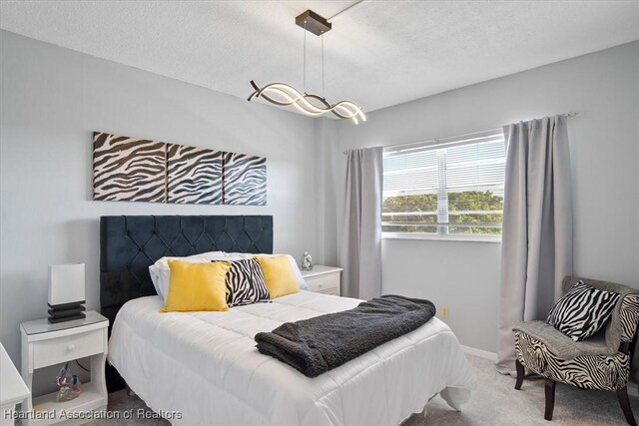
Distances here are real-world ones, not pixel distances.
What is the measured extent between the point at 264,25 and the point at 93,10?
3.38ft

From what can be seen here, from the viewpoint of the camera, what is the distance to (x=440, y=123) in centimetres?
376

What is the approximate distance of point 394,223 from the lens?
417cm

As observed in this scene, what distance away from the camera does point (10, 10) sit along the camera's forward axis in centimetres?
222

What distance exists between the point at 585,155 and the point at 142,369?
3.62 metres

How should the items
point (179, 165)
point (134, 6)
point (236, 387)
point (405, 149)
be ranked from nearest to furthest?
point (236, 387) < point (134, 6) < point (179, 165) < point (405, 149)

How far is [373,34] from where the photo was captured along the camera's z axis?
8.28ft

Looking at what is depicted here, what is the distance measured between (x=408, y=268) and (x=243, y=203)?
1.93m

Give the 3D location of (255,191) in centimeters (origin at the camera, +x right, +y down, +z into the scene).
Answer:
(-70, -24, 392)

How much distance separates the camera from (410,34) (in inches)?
99.1

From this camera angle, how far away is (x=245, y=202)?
3.82m

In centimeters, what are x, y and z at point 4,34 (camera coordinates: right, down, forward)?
(-213, -121, 246)

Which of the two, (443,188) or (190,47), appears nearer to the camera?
(190,47)

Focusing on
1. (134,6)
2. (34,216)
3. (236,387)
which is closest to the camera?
(236,387)

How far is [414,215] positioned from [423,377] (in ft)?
7.14

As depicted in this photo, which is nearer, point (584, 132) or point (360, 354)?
point (360, 354)

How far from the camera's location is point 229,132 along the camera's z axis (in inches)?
146

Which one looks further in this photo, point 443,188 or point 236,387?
point 443,188

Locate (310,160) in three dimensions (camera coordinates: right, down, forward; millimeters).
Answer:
(-120, -668, 4578)

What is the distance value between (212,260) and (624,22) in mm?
3391

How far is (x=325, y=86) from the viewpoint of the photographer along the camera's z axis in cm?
350

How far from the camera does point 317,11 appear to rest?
226cm

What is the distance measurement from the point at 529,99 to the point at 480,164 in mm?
685
